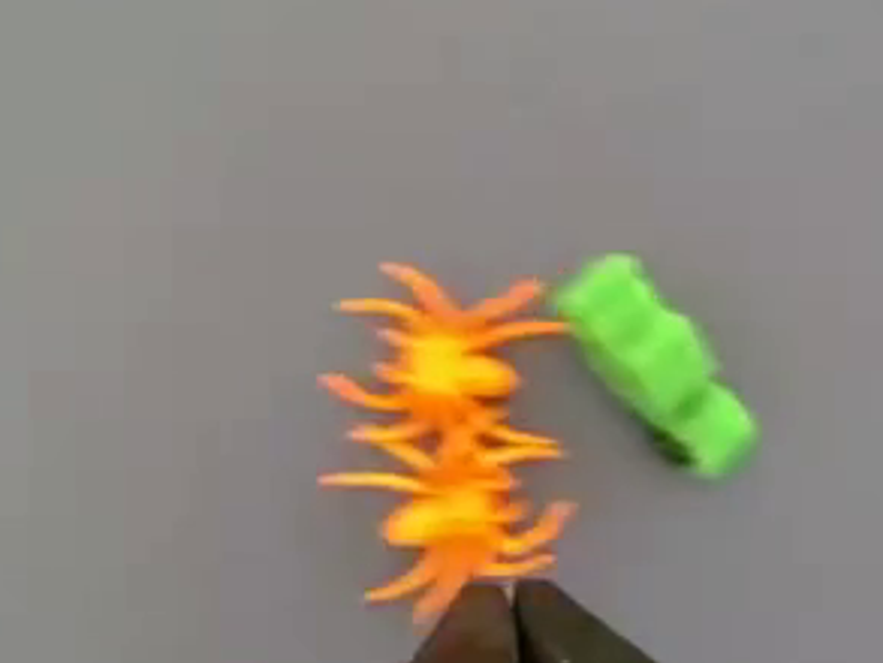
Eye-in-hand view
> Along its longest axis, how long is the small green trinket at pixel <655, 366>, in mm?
37 mm.
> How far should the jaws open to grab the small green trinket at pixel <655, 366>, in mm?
15 mm.
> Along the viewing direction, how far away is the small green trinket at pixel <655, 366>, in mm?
135 mm.
